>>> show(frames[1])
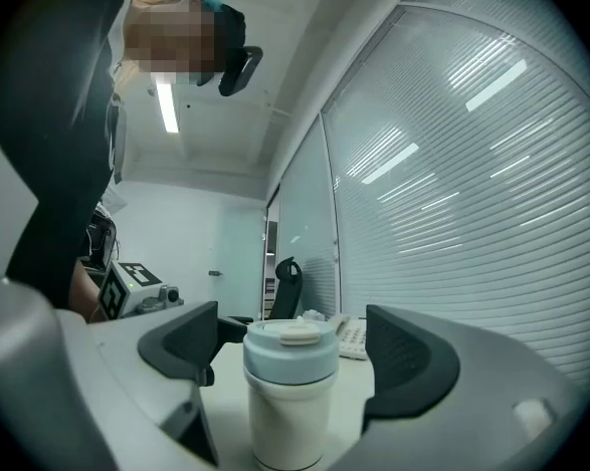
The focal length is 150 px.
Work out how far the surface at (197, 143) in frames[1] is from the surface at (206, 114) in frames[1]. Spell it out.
Two feet

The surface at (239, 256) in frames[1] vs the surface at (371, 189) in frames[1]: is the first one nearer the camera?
Nope

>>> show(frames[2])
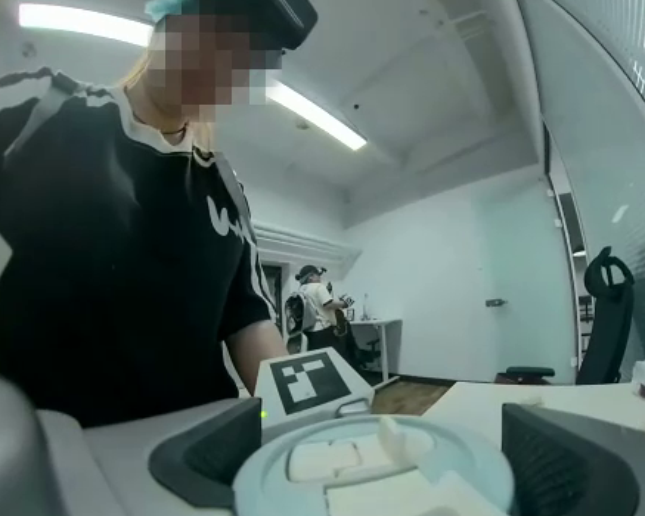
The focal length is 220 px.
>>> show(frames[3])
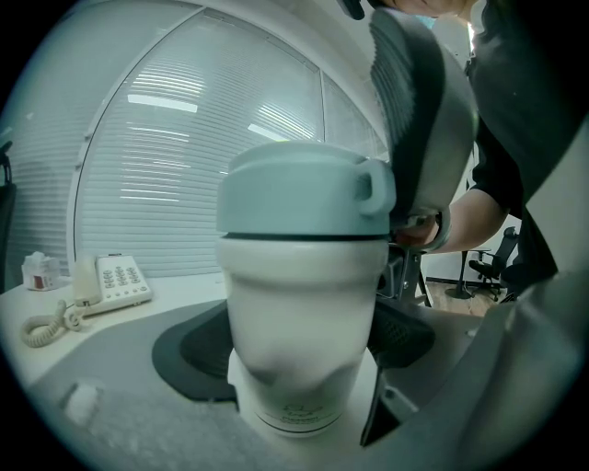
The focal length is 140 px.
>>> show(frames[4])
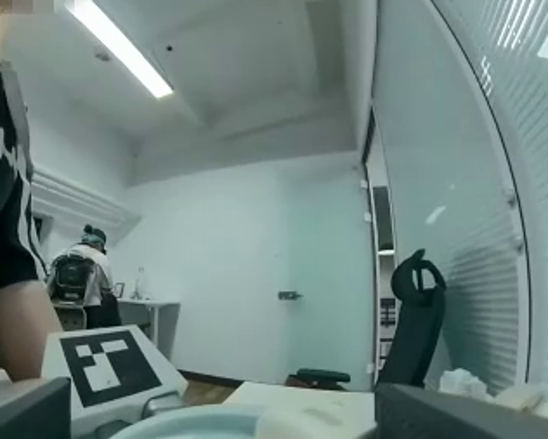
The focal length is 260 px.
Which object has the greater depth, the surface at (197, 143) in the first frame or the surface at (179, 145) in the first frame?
The surface at (197, 143) in the first frame

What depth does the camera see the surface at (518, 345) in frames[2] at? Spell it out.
Five feet

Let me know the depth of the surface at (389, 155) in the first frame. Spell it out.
Two feet

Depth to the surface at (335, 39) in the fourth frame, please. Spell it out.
Eight feet

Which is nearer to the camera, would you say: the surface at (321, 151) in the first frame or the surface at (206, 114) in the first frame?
The surface at (321, 151) in the first frame

